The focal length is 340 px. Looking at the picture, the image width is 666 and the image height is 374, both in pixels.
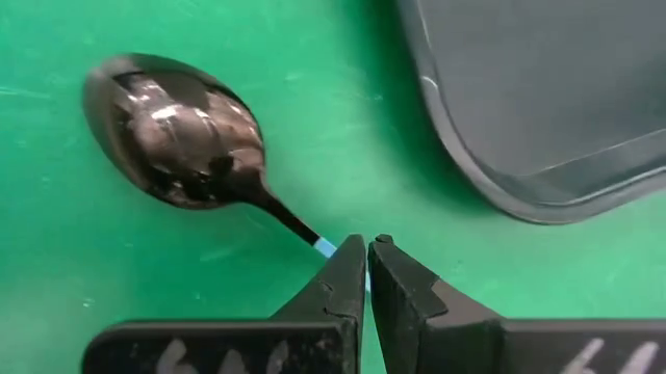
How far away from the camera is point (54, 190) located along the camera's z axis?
110mm

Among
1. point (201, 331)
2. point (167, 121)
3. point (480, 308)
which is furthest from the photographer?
point (167, 121)

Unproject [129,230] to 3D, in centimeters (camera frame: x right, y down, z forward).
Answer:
(-7.2, 1.4, 11.7)

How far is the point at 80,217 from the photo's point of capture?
0.369 feet

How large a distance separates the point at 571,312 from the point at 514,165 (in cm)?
9.9

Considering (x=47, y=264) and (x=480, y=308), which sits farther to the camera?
(x=47, y=264)

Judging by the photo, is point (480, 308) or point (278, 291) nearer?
point (480, 308)

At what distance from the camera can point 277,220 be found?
133 mm

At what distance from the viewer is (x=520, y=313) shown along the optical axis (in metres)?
0.179

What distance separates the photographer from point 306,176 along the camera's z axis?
0.137 meters

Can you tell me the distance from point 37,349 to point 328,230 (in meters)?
0.107

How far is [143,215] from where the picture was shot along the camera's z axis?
0.118m

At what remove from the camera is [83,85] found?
109 millimetres

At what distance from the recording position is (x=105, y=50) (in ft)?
0.371

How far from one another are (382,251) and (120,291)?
95 mm

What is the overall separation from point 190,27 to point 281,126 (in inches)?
1.87

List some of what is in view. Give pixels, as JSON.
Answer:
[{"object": "bowl", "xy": [179, 131]}]

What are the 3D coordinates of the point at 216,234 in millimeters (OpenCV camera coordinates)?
(-45, 16, 127)
